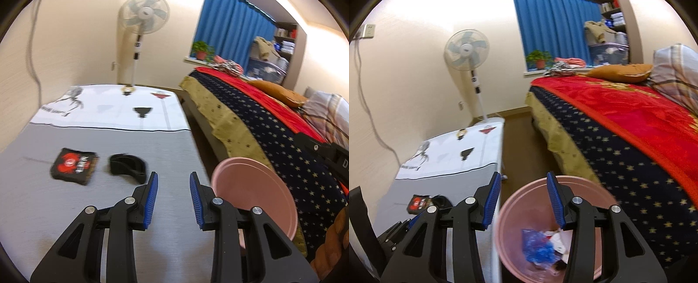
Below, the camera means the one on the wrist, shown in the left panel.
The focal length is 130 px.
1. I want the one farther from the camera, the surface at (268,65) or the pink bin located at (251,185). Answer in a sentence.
Measured from the camera, the farther of the surface at (268,65) and the pink bin located at (251,185) is the surface at (268,65).
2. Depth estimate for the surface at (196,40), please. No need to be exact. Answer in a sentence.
The z-distance from the camera to the surface at (196,40) is 167 centimetres.
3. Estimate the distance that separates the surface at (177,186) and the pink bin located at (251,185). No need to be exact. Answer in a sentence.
The distance of the surface at (177,186) from the pink bin located at (251,185) is about 26 centimetres.
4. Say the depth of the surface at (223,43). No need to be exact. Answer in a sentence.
The z-distance from the camera to the surface at (223,43) is 175 centimetres.
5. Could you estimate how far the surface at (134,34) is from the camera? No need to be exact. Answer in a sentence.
Along the camera's viewing axis, the surface at (134,34) is 107 centimetres out.
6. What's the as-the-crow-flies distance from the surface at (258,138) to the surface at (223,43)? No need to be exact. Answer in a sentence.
Measured point to point, the surface at (258,138) and the surface at (223,43) are 227 centimetres apart.
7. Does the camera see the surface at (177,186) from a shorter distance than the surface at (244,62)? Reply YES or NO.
YES
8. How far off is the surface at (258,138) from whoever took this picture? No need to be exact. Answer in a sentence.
In camera coordinates, the surface at (258,138) has a depth of 38 centimetres.
